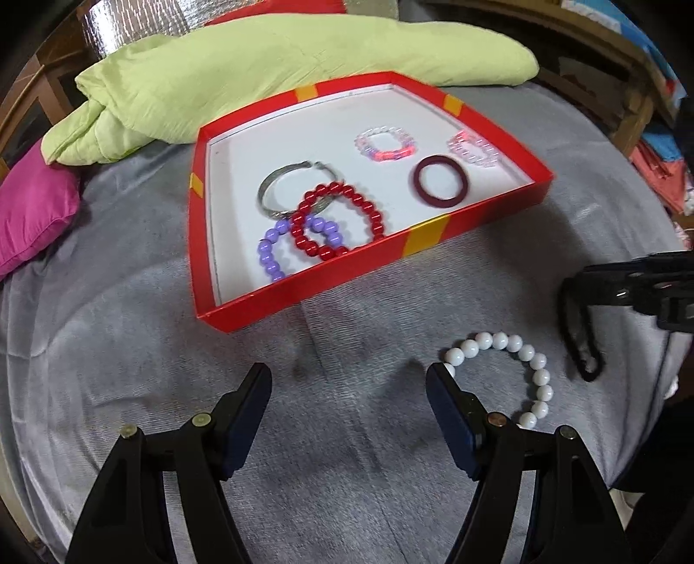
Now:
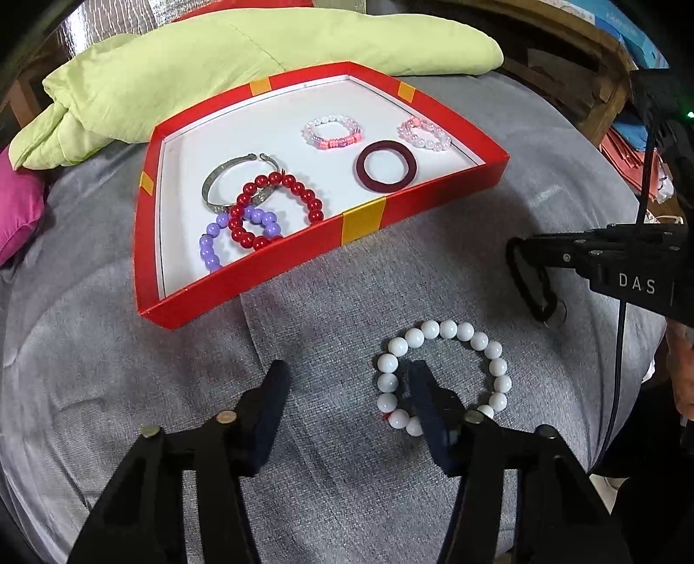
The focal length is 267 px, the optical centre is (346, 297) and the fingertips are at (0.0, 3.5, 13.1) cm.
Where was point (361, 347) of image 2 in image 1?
[422, 357]
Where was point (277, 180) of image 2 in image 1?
[337, 190]
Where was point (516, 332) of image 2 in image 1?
[560, 345]
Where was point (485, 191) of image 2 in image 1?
[532, 209]
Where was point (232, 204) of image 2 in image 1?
[292, 212]
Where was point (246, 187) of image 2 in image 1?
[306, 195]
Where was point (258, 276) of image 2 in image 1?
[322, 285]
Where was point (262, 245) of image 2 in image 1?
[329, 255]
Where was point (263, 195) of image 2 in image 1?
[323, 203]
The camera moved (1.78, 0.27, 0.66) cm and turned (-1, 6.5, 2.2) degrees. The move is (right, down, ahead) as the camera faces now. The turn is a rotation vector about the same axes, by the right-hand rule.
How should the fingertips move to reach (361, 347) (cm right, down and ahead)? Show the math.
Match in image 1: (422, 357)
Lens distortion: too large to triangulate
Depth ≈ 13.0 cm
Right of the camera = (x - centre x) · depth / focal length = (361 - 346) · 13.0 / 267 = 0.7 cm
Down from the camera = (y - centre y) · depth / focal length = (347 - 297) · 13.0 / 267 = 2.4 cm
From the fingertips = (right, down, depth) - fingertips = (0.7, 2.4, 13.0) - (0.0, 3.5, 13.1) = (0.7, -1.1, -0.1) cm
Between the fingers? maybe
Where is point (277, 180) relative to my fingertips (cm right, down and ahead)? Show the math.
Match in image 1: (337, 190)
Lens distortion: too large to triangulate
Depth ≈ 16.1 cm
Right of the camera ≈ -4.6 cm
Down from the camera ≈ -7.8 cm
From the fingertips = (right, down, depth) - fingertips = (-4.6, -7.8, 16.1) - (0.0, 3.5, 13.1) = (-4.6, -11.3, 3.0) cm
Between the fingers? no
